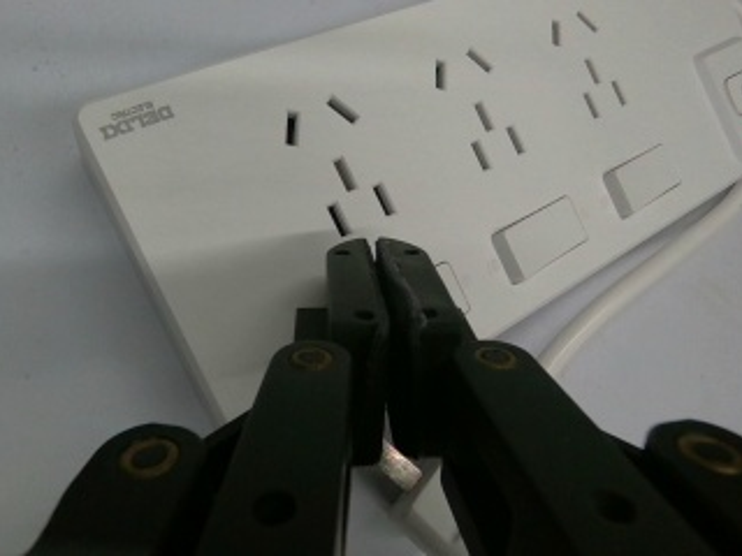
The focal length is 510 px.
**Question:** Can you tell how far the switch at pixel x=541, y=237 is from the camera?
A. 13.3 cm
B. 8.1 cm
**Answer:** A. 13.3 cm

**Question:** Looking at the switch at pixel x=541, y=237, how wide is it? In centimeters, please.
**Answer:** 1.4 cm

